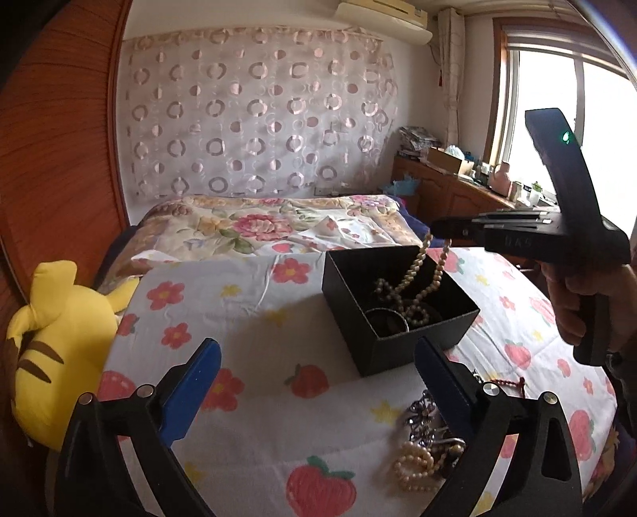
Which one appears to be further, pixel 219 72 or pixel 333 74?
pixel 333 74

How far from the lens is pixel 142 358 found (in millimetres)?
188

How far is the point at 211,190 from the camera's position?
71.84 inches

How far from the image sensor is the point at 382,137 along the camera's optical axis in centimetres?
191.4

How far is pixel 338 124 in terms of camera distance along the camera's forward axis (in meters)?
1.784

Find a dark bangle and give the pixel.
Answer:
(388,318)

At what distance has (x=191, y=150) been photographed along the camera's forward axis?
1580 mm

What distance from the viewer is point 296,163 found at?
1911mm

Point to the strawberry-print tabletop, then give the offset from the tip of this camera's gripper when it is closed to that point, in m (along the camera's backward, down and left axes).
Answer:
(255, 398), offset (-0.049, 0.072, 0.052)

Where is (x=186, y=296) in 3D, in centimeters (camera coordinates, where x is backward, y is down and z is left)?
(-27.0, 3.1, 16.1)

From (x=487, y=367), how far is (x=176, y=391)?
28.7cm

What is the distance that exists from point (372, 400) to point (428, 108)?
2593 millimetres

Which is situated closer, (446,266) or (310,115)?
(446,266)

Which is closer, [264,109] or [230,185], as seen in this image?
[264,109]

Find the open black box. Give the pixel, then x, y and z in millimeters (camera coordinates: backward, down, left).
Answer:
(398, 346), at (-188, 63, -66)

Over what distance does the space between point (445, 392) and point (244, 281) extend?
0.890ft

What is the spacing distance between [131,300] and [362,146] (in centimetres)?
212.5

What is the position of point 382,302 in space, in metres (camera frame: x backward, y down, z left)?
(-0.290, 0.039, -0.079)

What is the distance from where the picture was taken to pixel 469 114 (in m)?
1.511

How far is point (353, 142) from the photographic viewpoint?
1.900 metres
